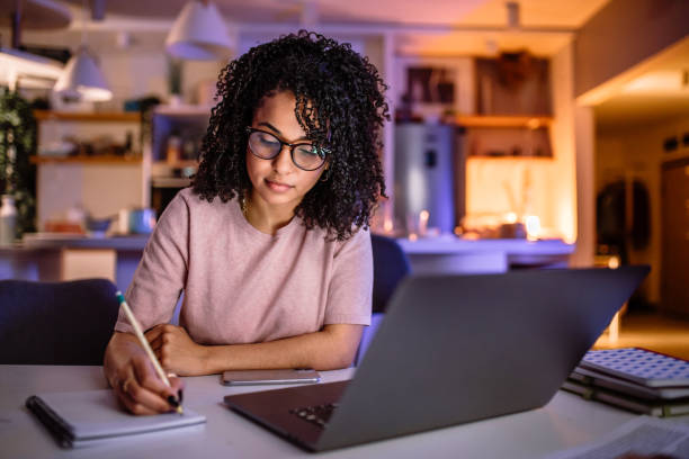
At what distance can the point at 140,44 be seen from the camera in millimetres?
5715

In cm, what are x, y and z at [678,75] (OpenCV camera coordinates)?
(297, -137, 500)

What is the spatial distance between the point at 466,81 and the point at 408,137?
1035 millimetres

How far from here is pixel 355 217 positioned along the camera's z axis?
51.9 inches

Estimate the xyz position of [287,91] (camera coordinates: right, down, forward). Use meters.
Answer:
(-0.12, -0.29, 1.19)

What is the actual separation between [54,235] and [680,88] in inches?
232

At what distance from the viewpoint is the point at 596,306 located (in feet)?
2.23

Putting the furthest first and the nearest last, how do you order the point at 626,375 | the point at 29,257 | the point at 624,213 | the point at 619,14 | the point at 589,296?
the point at 624,213 > the point at 619,14 > the point at 29,257 > the point at 626,375 > the point at 589,296

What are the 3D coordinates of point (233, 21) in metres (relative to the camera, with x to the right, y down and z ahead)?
(-1.04, -1.96, 5.29)

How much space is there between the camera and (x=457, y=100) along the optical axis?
5926 mm

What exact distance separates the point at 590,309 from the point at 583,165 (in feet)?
16.5

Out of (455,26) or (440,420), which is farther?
(455,26)

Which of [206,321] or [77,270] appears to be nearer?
[206,321]

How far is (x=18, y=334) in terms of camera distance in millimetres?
1359

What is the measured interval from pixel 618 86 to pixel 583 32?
2.59 feet

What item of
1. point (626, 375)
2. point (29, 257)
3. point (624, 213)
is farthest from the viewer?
point (624, 213)

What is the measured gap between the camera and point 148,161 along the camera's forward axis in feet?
17.9

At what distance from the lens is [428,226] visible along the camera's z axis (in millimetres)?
5527

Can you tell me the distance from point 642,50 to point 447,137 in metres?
1.86

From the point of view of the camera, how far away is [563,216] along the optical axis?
18.0 ft

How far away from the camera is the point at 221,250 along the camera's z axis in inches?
49.3

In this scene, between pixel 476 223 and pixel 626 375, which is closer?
pixel 626 375

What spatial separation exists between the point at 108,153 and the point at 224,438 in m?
5.60
